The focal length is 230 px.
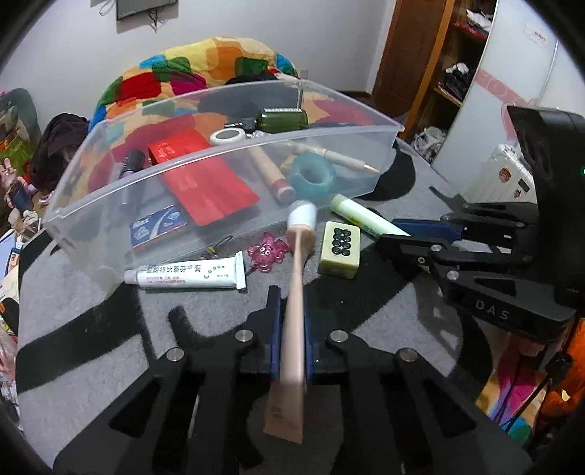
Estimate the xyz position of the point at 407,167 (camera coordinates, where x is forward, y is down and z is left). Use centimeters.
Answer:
(25.2, -8.7, -14.6)

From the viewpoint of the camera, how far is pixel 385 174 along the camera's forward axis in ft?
0.771

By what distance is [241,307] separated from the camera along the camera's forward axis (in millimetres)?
127

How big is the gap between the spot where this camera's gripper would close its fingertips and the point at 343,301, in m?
0.032

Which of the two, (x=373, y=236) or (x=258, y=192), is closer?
(x=258, y=192)

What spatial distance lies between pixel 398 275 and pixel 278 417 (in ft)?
0.408

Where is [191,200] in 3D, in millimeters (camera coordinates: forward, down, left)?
(114, -19, 56)

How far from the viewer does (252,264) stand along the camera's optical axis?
0.146m

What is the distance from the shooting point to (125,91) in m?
0.442

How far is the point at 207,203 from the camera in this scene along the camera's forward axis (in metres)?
0.121

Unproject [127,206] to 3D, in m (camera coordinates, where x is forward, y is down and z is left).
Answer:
(0.091, -0.015, 0.085)

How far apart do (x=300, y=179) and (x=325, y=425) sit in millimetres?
149

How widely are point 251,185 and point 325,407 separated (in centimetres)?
13.2

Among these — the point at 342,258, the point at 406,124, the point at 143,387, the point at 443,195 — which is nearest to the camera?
the point at 143,387

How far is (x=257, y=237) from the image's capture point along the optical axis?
0.160 metres

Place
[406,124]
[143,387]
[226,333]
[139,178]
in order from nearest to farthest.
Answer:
[143,387]
[139,178]
[226,333]
[406,124]

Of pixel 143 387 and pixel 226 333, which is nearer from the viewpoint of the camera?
pixel 143 387

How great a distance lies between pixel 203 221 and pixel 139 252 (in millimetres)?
47

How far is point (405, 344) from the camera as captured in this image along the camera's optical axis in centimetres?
11.5

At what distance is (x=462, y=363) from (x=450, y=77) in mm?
1594

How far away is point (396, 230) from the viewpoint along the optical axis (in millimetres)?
155

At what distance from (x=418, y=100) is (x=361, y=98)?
4.022 feet

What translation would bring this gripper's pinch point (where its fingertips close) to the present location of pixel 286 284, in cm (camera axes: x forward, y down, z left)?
(0.9, -0.4, 0.4)

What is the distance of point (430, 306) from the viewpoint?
0.132 meters

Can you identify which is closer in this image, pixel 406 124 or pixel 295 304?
pixel 295 304

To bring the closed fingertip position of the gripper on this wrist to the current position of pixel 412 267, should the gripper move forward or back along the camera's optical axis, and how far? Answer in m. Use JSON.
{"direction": "forward", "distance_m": 0.023}

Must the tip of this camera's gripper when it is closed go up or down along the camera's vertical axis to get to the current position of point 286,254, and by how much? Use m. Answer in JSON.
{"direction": "up", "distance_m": 0.022}
